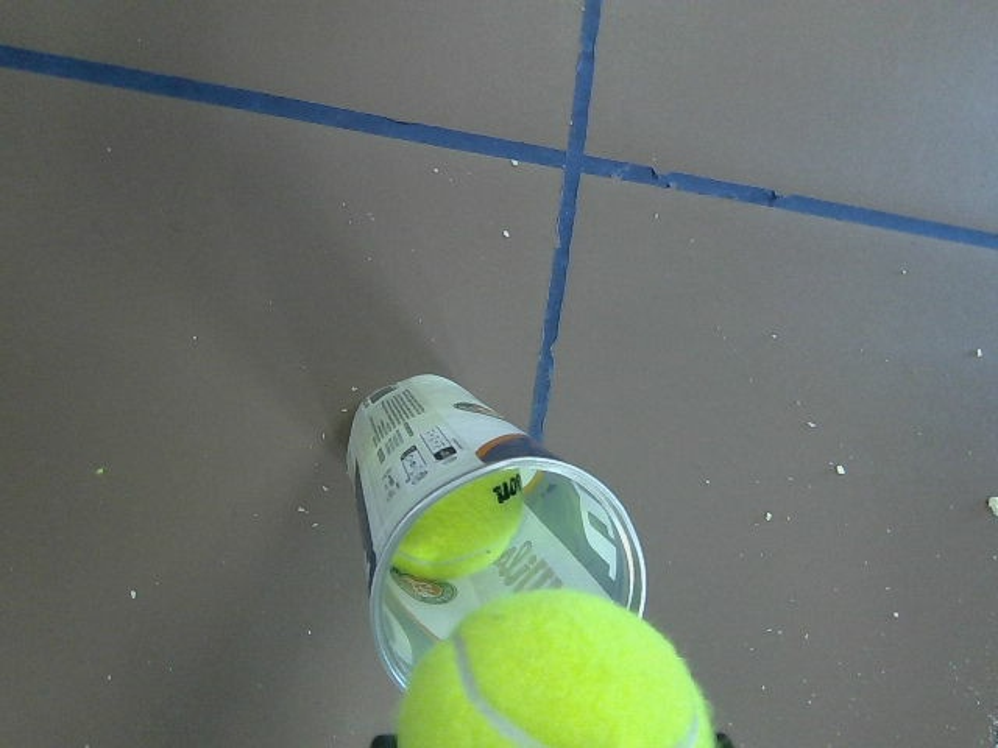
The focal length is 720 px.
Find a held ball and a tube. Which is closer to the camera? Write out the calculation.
Held ball: at (546, 675), depth ≈ 14.7 cm
Tube: at (409, 455), depth ≈ 23.3 cm
Comparison: 14.7 < 23.3
Answer: held ball
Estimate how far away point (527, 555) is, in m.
0.28
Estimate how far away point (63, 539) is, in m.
0.36
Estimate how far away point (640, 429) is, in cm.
42.6
